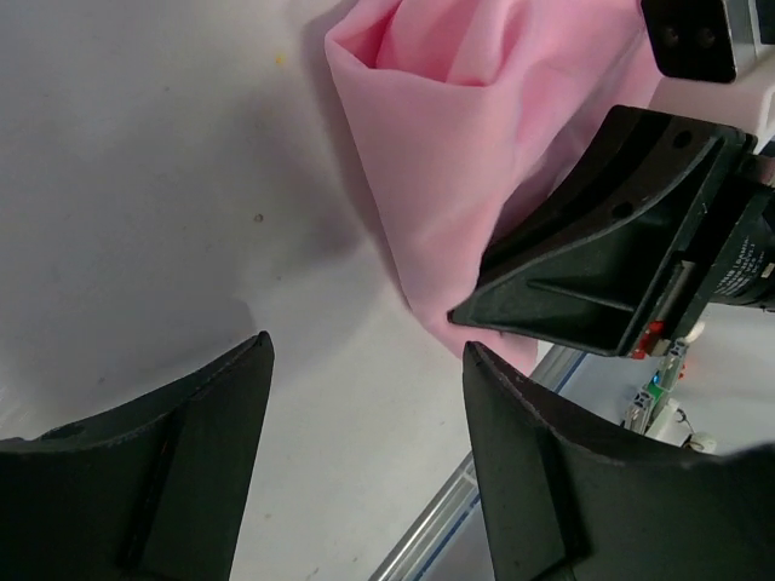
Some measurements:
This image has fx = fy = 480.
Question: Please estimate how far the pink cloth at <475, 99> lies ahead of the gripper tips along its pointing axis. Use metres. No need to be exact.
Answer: Estimated 0.04 m.

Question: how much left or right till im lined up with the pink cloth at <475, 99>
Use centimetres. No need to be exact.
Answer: It's 3 cm right.

